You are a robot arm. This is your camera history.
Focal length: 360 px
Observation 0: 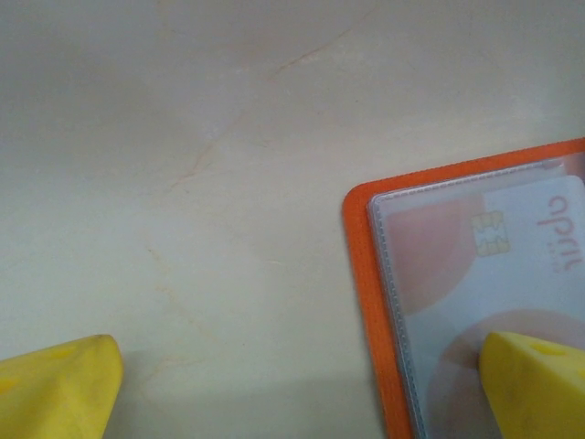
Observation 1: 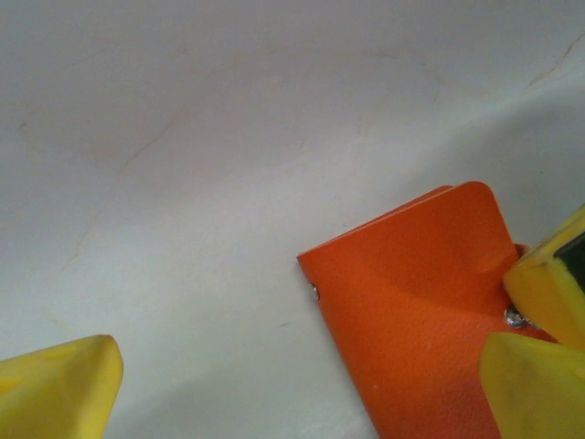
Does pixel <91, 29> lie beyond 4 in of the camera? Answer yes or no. Yes.
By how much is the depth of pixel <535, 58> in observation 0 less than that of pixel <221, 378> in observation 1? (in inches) 1.1
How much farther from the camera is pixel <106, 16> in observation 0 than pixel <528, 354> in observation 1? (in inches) 1.3
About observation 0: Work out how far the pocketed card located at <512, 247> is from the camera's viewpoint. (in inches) 4.0
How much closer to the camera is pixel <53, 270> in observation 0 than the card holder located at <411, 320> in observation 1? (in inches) 0.9
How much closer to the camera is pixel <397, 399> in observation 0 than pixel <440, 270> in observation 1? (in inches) 1.2
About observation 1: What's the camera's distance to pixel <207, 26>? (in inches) 5.9
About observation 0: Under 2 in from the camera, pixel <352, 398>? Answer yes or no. No.
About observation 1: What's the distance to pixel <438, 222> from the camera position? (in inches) 5.1
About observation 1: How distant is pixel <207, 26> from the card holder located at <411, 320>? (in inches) 5.6
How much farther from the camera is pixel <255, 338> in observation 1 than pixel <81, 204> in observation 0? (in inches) 1.2
